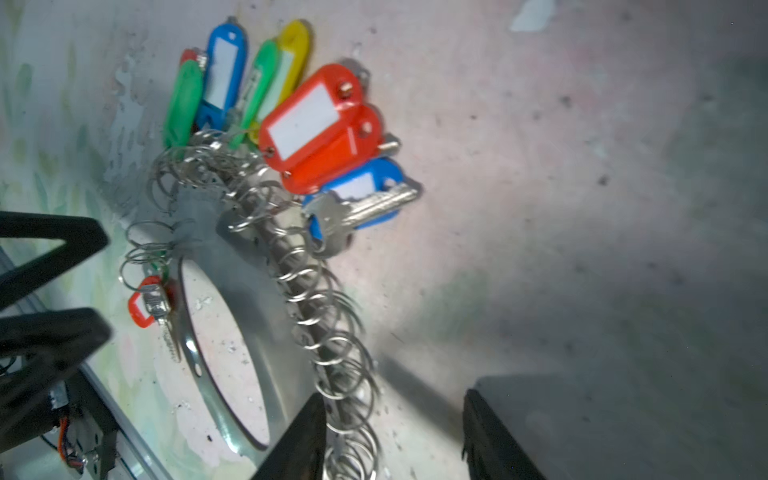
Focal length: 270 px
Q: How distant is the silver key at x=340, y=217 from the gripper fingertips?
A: 7cm.
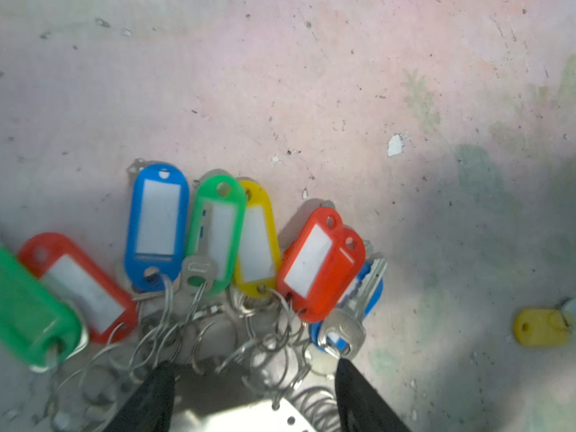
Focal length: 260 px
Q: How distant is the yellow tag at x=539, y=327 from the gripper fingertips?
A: 20cm.
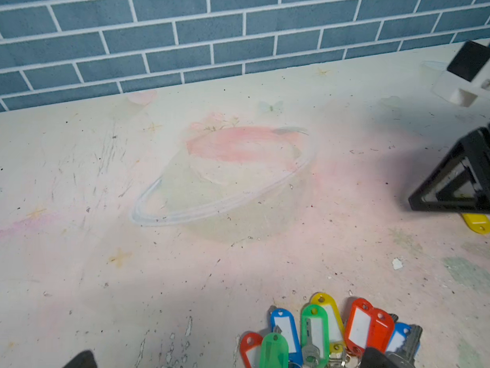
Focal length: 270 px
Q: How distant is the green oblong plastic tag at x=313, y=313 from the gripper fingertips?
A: 17cm.
